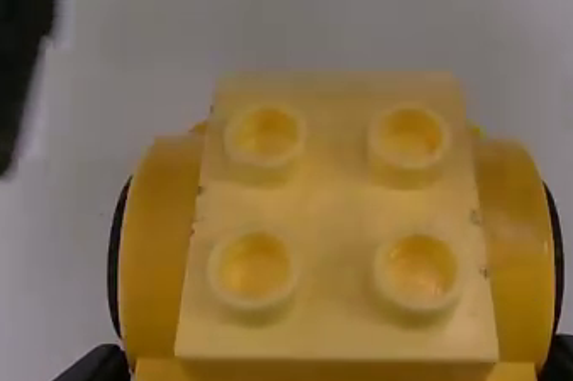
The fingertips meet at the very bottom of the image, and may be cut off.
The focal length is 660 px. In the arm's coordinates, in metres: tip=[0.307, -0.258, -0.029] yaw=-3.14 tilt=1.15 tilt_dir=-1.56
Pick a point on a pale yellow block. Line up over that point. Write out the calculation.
Pale yellow block: pixel (334, 259)
Where the gripper would land: (335, 378)
Error right in the image ≈ 0.001 m
Error up in the image ≈ 0.000 m
Image right, in the arm's axes = (cos(yaw), sin(yaw)) = (cos(-3.14), sin(-3.14)) = (-1.000, -0.002)
Image up, in the arm's axes = (-sin(yaw), cos(yaw)) = (0.002, -1.000)
Move = error right · image right + error up · image up = 0.001 · (-1.000, -0.002) + 0.000 · (0.002, -1.000) = (-0.001, 0.000) m
Goal = tip + move = (0.307, -0.258) + (-0.001, 0.000) = (0.306, -0.258) m
Distance to move = √((-0.001)² + 0.000²) = 0.001 m
Lined up to begin with (within 0.02 m)? 0.001 < 0.02, so yes
